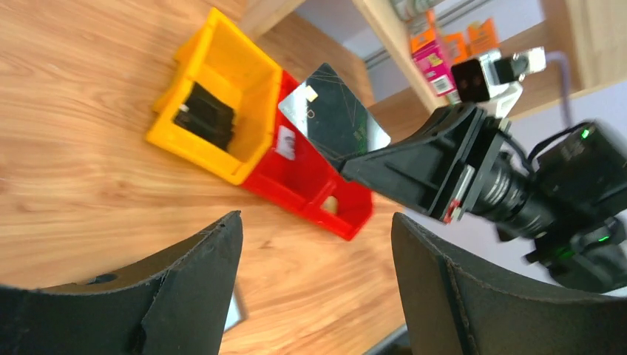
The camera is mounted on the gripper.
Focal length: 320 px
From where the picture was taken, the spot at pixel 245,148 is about 41.0 centimetres away.
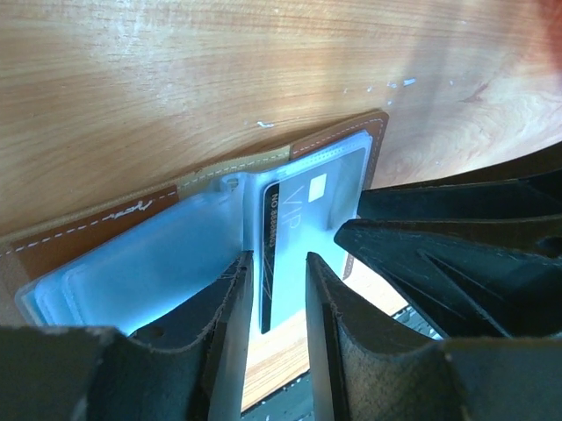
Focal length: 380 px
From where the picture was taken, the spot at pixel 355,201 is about 17.8 centimetres away.
